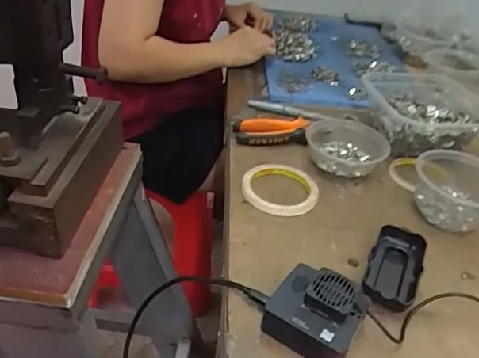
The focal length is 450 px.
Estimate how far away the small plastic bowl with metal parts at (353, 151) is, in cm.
64.4
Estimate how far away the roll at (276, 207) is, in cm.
57.9
